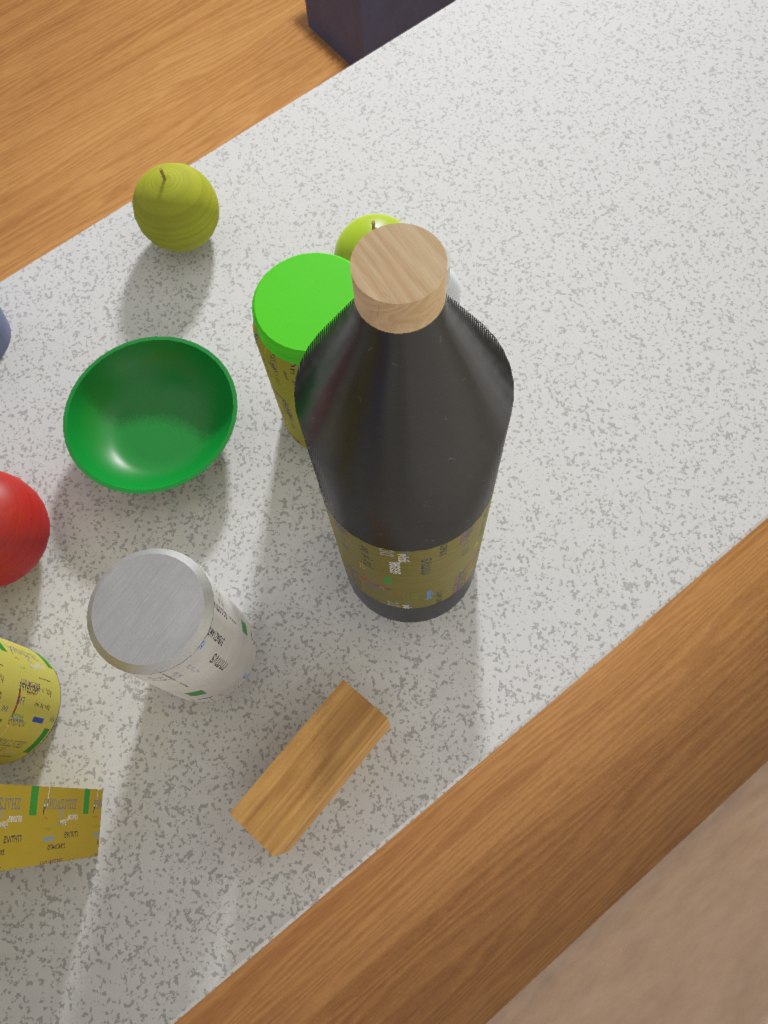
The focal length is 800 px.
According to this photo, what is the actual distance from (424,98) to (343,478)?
501 mm

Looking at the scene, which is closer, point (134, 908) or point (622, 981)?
point (134, 908)

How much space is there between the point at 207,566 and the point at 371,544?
0.657ft

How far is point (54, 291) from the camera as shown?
0.624m

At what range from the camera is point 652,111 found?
2.170ft

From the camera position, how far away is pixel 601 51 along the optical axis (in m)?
0.687

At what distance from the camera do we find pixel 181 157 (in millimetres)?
1628

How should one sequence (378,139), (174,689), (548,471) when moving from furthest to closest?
(378,139), (548,471), (174,689)

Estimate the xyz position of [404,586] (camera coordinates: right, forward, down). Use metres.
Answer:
(0.011, 0.436, 0.041)

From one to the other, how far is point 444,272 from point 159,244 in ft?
1.407

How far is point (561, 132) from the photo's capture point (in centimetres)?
65.8

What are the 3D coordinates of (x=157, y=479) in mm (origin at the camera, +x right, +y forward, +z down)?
(-157, 554, -23)

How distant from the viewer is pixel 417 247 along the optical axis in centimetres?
24.7

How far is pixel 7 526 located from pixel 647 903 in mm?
916

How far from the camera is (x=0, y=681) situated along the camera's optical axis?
17.17 inches

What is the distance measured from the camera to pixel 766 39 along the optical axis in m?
0.684

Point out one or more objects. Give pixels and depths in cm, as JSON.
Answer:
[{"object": "can", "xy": [171, 626], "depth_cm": 40.2}, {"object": "bowl", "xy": [150, 415], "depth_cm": 57.8}]

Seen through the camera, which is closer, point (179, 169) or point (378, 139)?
point (179, 169)
